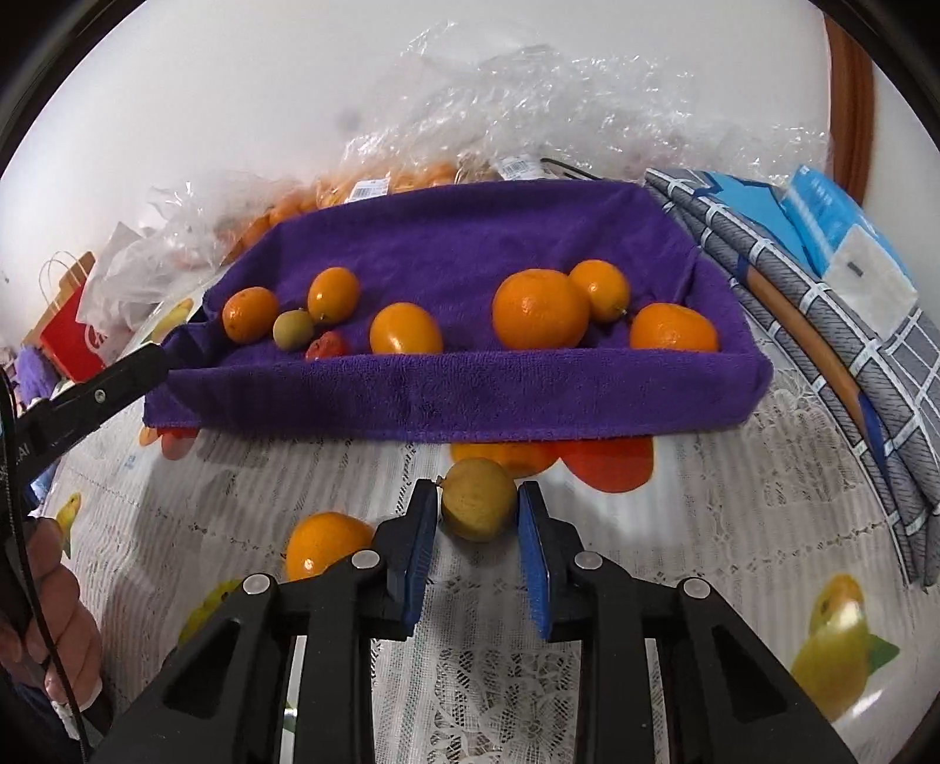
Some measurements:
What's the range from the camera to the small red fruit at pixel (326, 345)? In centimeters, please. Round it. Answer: Roughly 16 centimeters from the viewpoint.
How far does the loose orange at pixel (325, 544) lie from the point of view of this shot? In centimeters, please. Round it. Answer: 10 centimeters.
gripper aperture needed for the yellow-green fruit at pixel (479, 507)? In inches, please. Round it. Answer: Probably around 1 inch.
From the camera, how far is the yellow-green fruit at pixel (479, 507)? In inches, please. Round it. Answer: 4 inches.
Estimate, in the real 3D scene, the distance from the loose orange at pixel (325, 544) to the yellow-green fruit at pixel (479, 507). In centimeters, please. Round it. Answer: About 5 centimeters.
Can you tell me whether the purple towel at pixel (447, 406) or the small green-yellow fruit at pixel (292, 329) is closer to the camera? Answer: The closer one is the purple towel.
